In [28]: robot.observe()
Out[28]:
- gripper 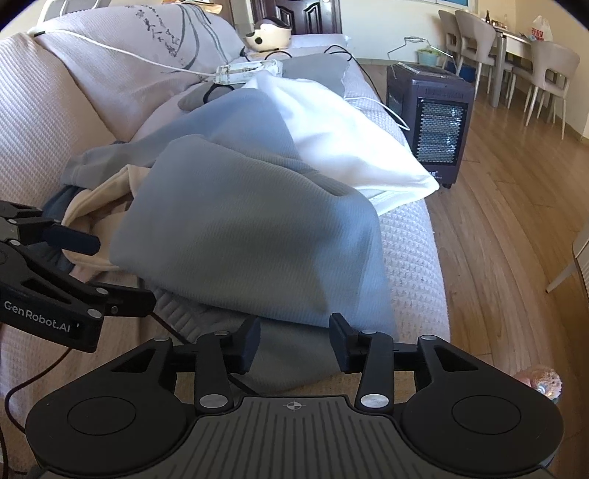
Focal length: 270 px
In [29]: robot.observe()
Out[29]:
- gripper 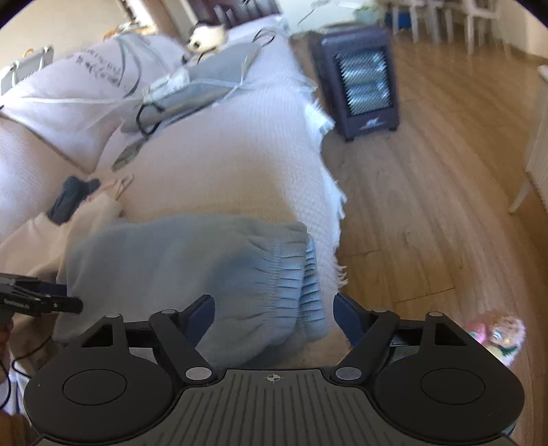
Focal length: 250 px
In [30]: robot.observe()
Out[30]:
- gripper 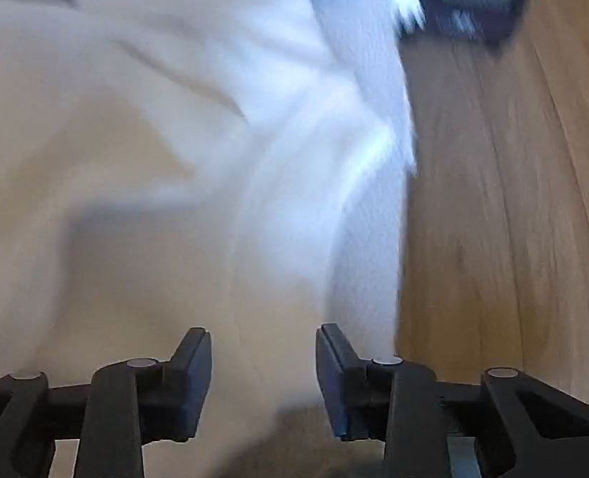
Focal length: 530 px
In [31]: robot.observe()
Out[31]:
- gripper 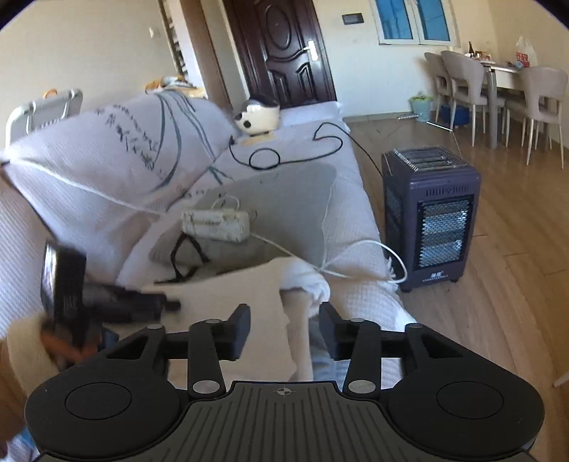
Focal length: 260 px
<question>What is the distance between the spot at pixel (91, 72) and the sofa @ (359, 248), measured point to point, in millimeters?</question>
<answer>1320 mm</answer>
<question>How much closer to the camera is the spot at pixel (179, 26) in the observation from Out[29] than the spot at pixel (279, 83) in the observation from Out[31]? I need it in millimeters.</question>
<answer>877 mm</answer>
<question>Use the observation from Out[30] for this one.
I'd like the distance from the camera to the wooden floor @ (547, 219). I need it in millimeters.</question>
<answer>790 mm</answer>
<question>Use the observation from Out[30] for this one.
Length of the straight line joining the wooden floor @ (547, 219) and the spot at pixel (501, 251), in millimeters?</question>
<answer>119 mm</answer>
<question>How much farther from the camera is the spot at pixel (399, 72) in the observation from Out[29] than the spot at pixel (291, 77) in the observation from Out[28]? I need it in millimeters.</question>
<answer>680 mm</answer>
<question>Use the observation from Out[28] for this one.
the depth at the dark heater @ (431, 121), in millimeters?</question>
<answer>733 mm</answer>
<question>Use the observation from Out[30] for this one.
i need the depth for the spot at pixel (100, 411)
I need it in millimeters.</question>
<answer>76 mm</answer>
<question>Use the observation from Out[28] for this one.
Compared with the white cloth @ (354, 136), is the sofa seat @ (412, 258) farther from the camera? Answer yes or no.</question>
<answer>No</answer>
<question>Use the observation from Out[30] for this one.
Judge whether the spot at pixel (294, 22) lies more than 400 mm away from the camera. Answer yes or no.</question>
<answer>No</answer>
